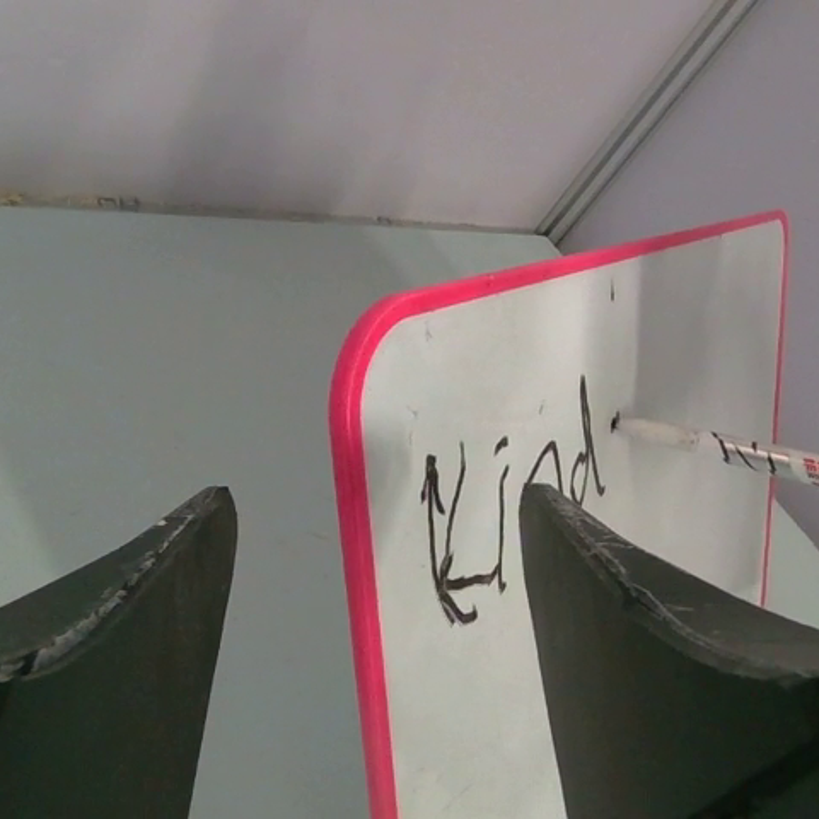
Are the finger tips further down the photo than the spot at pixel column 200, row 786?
No.
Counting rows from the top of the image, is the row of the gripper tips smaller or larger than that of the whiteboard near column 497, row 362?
The row number is larger for the gripper tips.
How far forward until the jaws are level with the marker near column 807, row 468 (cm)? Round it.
Roughly 6 cm ahead of the tips.
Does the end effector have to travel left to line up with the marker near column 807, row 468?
No
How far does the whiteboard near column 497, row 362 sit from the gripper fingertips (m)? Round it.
It measures 0.08 m.
